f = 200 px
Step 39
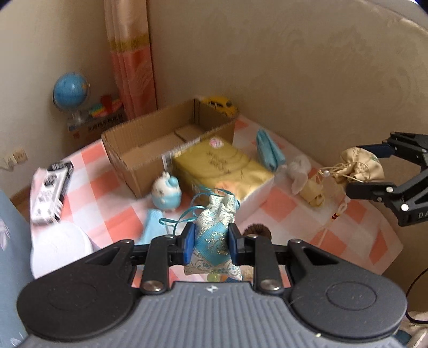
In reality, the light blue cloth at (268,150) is 4.0 centimetres wide.
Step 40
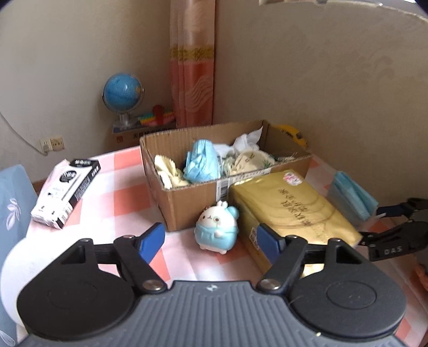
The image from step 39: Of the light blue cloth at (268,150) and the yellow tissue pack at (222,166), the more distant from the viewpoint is the light blue cloth.
